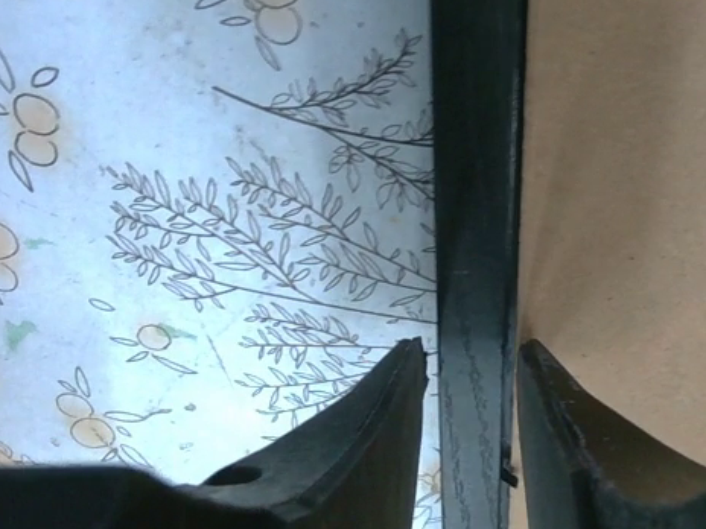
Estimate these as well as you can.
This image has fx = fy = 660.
- Need depth of the spot at pixel (70, 158) from the camera. Give it in centimetres. A rough figure will do. Say it as you would aloud.
- sixteen centimetres
- Need depth of the spot at pixel (169, 394) from the camera. Give it in centimetres. A rough figure will do. Say it as you would aloud.
- nineteen centimetres
- Need depth of the spot at pixel (204, 371) from the camera. Give it in centimetres. A rough figure will do. Say it as you would aloud.
- eighteen centimetres
- Need depth of the spot at pixel (417, 383) from the camera. Give it in centimetres. A rough figure will do. Say it as you would aloud.
- thirteen centimetres
- Need depth of the spot at pixel (17, 50) from the camera. Give it in centimetres. A rough figure will do. Say it as you would aloud.
- fifteen centimetres
- Need depth of the spot at pixel (350, 178) from the camera. Give it in centimetres. A rough figure will do. Say it as you would aloud.
- fifteen centimetres
- The spot at pixel (580, 237) is how far from the camera? Give it in centimetres. A rough figure will do. Say it as you would aloud.
- thirteen centimetres
